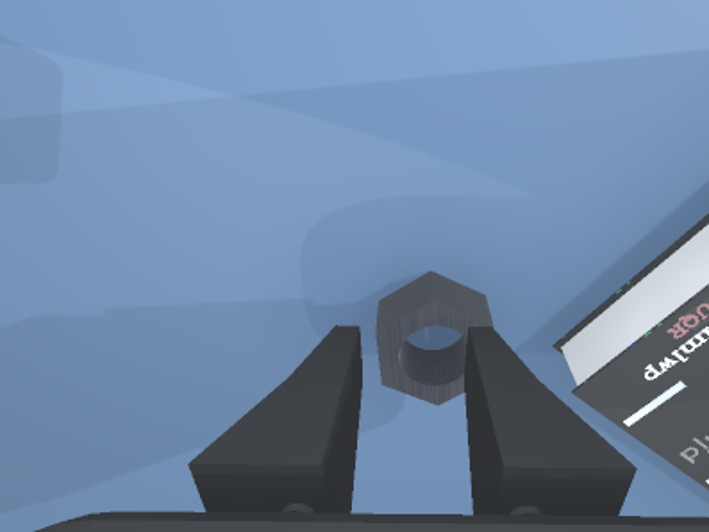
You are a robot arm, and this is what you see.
Q: depth from camera for the nut at [417, 311]
(Unit: centimeters) Number only.
A: 13.2
Q: Please identify which of the spot at [191, 11] and the spot at [258, 450] is nearest the camera.
A: spot at [258, 450]
Q: What's farther from the viewpoint: the spot at [406, 125] or the spot at [99, 397]?
A: spot at [99, 397]
Q: Which of the spot at [529, 43] and the spot at [390, 290] is at the greater distance from the camera?
A: spot at [390, 290]
